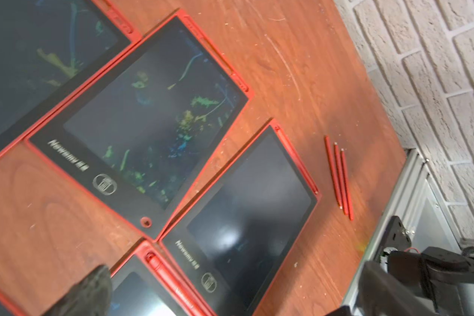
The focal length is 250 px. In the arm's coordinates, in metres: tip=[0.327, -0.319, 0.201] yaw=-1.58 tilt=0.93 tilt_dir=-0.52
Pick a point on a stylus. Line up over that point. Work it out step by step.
Stylus: pixel (176, 289)
Spot straight below the gripper: (134, 234)
Offset right in the image ≈ 0.045 m
Offset up in the image ≈ -0.050 m
Image right, in the arm's axes = (cos(yaw), sin(yaw)) = (cos(-1.58), sin(-1.58)) = (-0.009, -1.000)
Image up, in the arm's axes = (-sin(yaw), cos(yaw)) = (1.000, -0.009)
Move = offset right × image right + offset up × image up = 0.045 × (-0.009, -1.000) + (-0.050) × (1.000, -0.009) = (-0.050, -0.045) m
Goal = tip + move = (0.327, -0.319) + (-0.050, -0.045) = (0.277, -0.364) m
Length of the move = √((-0.050)² + (-0.045)²) = 0.067 m
Lined up already (within 0.02 m)? 0.067 ≥ 0.02, so no
